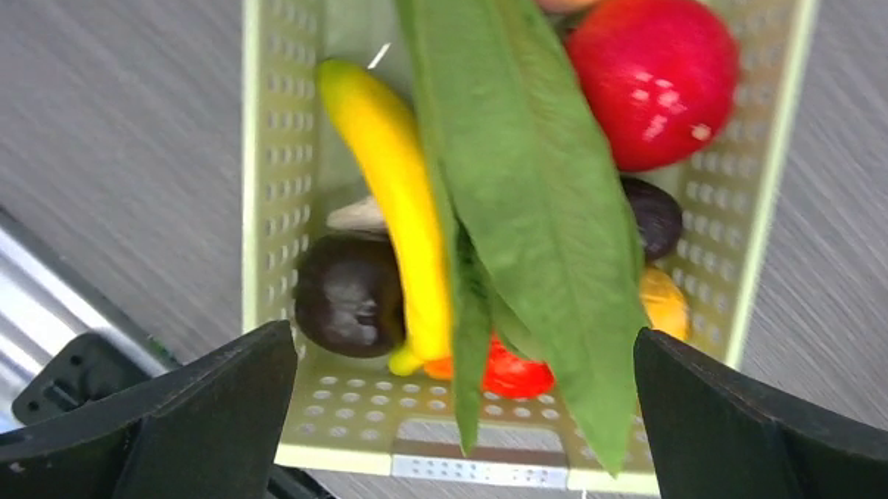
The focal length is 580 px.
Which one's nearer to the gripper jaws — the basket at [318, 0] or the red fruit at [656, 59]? The red fruit is the nearer one.
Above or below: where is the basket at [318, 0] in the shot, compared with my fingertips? In the shot, the basket at [318, 0] is above the fingertips.
